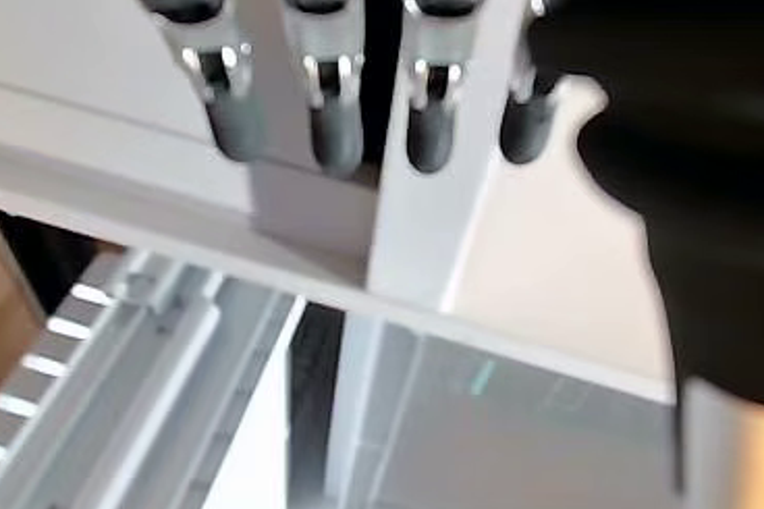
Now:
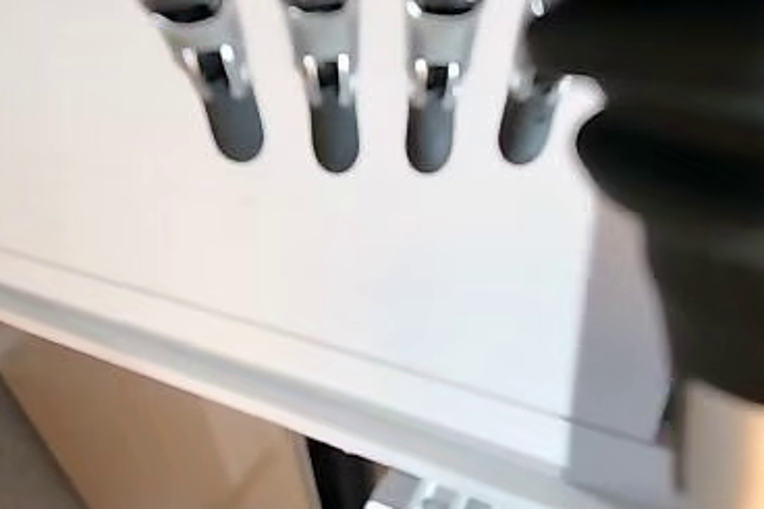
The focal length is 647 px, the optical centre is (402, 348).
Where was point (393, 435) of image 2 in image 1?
[54, 188]
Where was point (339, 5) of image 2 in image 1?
on the gripper
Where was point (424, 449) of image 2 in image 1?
[93, 203]
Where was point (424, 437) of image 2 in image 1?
[93, 189]
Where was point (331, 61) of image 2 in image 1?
on the gripper
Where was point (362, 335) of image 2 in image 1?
out of view
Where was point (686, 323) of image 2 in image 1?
on the gripper
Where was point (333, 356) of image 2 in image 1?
out of view
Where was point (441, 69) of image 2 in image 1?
on the gripper
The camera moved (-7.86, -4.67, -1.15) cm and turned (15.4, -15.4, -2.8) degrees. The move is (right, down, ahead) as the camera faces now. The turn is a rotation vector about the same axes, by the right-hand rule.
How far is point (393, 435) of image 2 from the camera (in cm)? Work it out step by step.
Match in image 1: (54, 188)
Lens distortion: small
With the camera's turn undone = (54, 188) rotated by (-15.4, 15.4, 2.8) degrees = (264, 362)
Disparity in x = 264 - 393 = -129 px
Pixels from centre = 264 - 402 = -138 px
Depth = (focal length * move right - pixels from centre * move ahead) / disparity = (647 * (-7.86) - (-138) * (-1.15)) / (-129) = (-5085.42 - 158.7) / (-129) = -5244.12 / (-129) = 40.7 cm
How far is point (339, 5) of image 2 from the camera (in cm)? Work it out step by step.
Match in image 1: it moves with the camera, so can't triangulate
Depth ~ 13.1 cm
